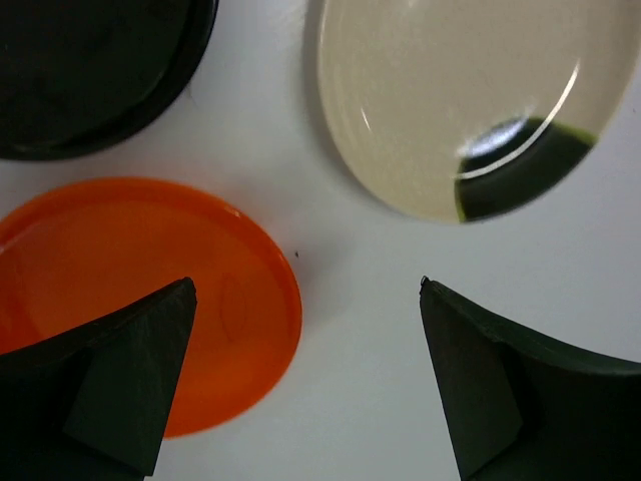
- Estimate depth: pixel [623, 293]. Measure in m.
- 0.265 m
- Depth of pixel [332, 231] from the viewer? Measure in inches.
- 8.1 in
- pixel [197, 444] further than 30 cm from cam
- no
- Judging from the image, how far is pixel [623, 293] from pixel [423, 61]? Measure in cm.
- 21.5 cm
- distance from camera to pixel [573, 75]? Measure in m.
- 0.195 m
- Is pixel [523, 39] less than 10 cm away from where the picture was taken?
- no
